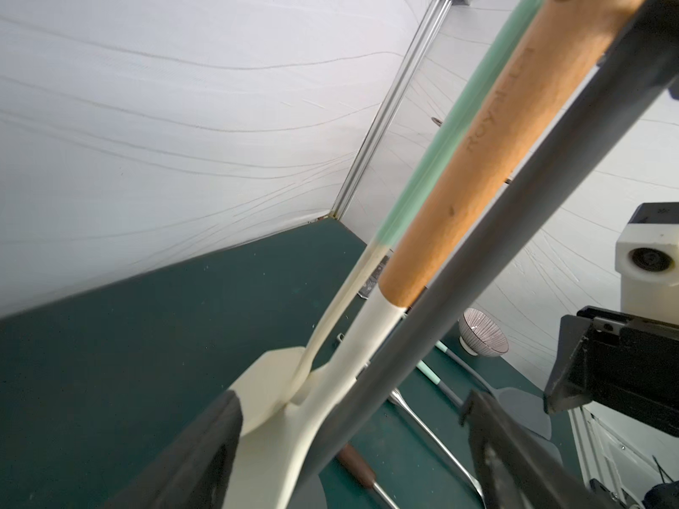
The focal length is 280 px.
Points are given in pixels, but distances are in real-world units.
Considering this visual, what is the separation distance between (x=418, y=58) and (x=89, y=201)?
646 mm

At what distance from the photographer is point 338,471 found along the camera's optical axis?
0.34m

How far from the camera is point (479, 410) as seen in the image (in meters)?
0.09

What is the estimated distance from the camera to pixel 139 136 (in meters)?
0.32

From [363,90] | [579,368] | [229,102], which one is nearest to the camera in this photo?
[579,368]

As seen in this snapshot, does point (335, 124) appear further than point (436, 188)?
Yes

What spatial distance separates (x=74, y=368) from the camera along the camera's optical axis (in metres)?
0.30

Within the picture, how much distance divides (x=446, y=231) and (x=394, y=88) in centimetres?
66.6

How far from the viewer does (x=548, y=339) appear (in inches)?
25.76

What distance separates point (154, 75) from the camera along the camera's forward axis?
28.9 cm

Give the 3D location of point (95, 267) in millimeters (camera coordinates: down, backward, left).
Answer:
(14, -366, 298)

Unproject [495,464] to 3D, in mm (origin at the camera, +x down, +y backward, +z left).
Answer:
(56, -81, -45)

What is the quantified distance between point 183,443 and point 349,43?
53.9cm

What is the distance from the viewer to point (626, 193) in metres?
0.51

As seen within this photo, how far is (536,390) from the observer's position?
62.3cm

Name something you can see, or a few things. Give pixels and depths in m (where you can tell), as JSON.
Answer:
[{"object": "orange handle", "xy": [481, 153], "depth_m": 0.084}, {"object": "mint-handled spatula", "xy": [433, 150]}]

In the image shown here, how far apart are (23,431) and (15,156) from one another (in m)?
0.21

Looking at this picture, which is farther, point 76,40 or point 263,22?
point 263,22
